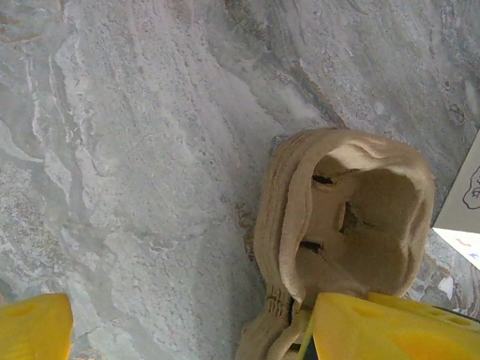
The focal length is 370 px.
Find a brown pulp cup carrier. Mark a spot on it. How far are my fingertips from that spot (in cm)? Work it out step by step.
Where the fingertips would meet: at (192, 315), depth ≈ 9.3 cm
Brown pulp cup carrier: at (346, 211), depth ≈ 26.3 cm
Ahead = object depth − fingertip depth = 26.3 − 9.3 = 17.0 cm
Right of the fingertips ≈ 11.3 cm
Down from the fingertips ≈ -1.0 cm
Total distance = √(ahead² + right² + down²) = √(17.0² + 11.3² + (-1.0)²) = 20.4 cm
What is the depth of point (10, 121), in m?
0.22
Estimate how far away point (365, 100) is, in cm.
30.5
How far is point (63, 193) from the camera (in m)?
0.23
